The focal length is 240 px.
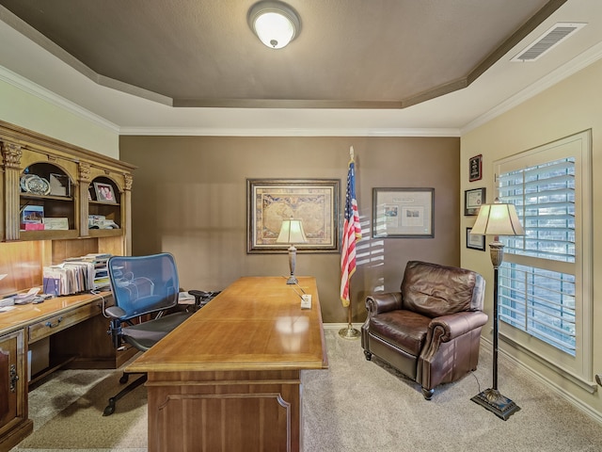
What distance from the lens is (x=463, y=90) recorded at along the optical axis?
2.23m

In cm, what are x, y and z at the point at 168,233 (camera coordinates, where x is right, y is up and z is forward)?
(-174, -9, 316)

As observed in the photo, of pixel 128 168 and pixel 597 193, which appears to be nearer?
pixel 597 193

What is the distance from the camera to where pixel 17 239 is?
1754 millimetres

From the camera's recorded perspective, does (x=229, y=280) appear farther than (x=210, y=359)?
Yes

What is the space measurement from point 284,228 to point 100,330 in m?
2.07

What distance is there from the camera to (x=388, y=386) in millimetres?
2059

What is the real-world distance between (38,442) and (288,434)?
179cm

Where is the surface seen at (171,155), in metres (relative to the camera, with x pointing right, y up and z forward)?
(-1.70, 0.92, 3.15)

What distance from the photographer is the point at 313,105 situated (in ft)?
8.34

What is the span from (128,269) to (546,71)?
3908 mm

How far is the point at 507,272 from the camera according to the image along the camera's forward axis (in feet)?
8.05

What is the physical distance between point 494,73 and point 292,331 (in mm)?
2556

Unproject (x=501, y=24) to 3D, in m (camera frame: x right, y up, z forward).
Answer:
(1.29, 1.30, 1.54)

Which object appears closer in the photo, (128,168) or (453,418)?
(453,418)

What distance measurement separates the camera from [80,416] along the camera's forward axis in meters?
1.77

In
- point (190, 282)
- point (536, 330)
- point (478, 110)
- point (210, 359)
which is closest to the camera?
point (210, 359)

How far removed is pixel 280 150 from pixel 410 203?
186cm

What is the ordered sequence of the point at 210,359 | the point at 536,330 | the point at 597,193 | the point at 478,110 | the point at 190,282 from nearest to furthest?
the point at 210,359
the point at 597,193
the point at 536,330
the point at 478,110
the point at 190,282

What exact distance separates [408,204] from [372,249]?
0.76 m

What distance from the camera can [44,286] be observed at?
213cm

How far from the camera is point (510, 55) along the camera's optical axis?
1.74 m

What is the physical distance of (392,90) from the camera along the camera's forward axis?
7.69 ft
